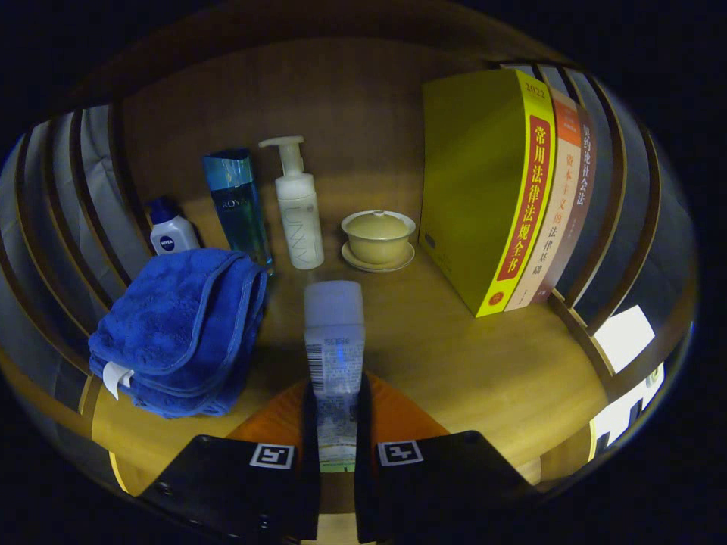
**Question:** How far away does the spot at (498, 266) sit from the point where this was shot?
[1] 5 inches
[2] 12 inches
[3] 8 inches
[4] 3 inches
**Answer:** 3

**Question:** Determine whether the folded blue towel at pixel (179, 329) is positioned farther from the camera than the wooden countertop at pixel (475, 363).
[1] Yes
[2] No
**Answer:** 2

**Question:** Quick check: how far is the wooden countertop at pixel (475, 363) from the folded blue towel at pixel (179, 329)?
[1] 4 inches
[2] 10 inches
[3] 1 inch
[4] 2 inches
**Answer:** 2

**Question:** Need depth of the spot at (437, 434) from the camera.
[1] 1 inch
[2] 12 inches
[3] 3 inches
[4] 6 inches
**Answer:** 3

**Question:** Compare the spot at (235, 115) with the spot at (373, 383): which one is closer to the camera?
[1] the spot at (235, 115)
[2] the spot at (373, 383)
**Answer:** 2

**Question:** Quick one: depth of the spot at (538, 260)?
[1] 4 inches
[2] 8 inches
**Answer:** 2

